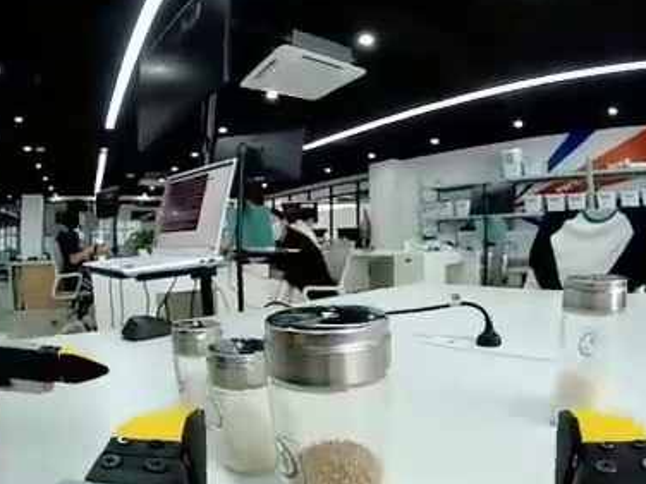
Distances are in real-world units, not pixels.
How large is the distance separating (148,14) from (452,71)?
3.230 metres

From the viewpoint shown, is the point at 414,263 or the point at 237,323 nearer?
the point at 237,323

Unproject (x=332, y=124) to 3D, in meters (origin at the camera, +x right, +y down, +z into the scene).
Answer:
(0.106, -1.765, 5.261)

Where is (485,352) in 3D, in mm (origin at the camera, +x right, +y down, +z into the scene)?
(212, 148, 430)

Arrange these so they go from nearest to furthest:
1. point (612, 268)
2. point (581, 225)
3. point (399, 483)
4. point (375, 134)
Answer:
1. point (399, 483)
2. point (612, 268)
3. point (581, 225)
4. point (375, 134)

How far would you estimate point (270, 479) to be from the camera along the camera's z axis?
20.0 cm

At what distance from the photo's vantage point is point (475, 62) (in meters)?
3.408

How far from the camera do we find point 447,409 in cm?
28.4

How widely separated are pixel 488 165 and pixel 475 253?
1.926 meters

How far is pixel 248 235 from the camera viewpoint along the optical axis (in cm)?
203.9

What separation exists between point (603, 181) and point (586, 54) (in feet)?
6.022

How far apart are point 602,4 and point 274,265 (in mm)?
3475

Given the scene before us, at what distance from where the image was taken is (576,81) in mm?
3378

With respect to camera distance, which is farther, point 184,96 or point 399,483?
point 184,96

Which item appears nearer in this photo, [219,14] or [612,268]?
[219,14]

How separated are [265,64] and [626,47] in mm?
3631

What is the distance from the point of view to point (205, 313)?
0.968 meters

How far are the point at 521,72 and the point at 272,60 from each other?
9.143ft

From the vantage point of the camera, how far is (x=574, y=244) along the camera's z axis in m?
0.944

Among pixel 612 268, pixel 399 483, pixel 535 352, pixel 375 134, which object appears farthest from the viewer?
pixel 375 134

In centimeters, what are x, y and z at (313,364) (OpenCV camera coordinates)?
(-0.4, 4.5, 12.7)

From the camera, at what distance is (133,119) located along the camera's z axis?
445.0cm

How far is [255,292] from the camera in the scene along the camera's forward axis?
2.247 meters
